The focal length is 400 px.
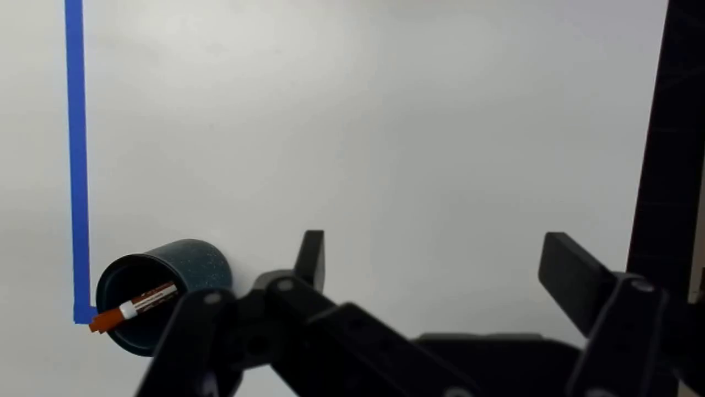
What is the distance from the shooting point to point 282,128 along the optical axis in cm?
44.3

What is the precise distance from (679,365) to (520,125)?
0.32m

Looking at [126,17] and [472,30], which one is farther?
[126,17]

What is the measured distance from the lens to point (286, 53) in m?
0.43

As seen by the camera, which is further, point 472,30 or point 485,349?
point 472,30

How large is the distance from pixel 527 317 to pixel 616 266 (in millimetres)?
100

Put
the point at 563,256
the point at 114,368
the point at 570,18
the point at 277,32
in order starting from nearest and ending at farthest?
the point at 563,256, the point at 570,18, the point at 277,32, the point at 114,368

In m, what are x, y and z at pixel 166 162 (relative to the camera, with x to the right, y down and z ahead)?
(-0.221, -0.044, 0.473)

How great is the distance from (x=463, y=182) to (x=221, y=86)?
0.28 m

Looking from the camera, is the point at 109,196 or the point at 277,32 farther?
the point at 109,196

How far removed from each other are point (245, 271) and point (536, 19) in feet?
1.32

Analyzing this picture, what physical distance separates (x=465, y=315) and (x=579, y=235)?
14.1 cm

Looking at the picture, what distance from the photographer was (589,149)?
1.286 feet

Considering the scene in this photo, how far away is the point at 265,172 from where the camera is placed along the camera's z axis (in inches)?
17.83

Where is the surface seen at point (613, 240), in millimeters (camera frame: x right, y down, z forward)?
(255, 40, 399)

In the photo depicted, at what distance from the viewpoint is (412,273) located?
1.435 ft

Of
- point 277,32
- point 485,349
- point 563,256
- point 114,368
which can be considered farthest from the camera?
point 114,368

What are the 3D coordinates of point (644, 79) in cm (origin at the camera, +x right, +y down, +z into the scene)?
(26.9, -11.3, 37.7)

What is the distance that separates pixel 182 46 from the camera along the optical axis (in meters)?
0.45

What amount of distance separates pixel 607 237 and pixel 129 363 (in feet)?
1.90

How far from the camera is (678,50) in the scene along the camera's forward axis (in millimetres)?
1116

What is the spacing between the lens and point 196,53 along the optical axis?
0.45 meters

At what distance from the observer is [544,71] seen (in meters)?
0.39
